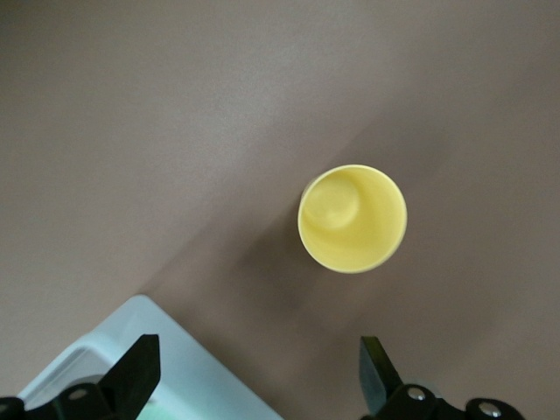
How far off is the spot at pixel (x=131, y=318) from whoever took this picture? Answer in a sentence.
Seen from the camera, the spot at pixel (x=131, y=318) lies at a depth of 272 mm.
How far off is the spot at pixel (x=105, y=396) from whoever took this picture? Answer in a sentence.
Seen from the camera, the spot at pixel (x=105, y=396) lies at a depth of 110 mm.
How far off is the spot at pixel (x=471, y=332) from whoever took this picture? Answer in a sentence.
Seen from the camera, the spot at pixel (x=471, y=332) lies at a depth of 355 mm.
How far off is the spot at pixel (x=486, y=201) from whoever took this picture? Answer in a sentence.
Seen from the camera, the spot at pixel (x=486, y=201) lies at a depth of 329 mm.
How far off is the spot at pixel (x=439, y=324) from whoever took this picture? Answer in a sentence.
Seen from the camera, the spot at pixel (x=439, y=324) lies at a depth of 351 mm.
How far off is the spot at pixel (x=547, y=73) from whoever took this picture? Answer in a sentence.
Seen from the camera, the spot at pixel (x=547, y=73) lies at a depth of 310 mm.
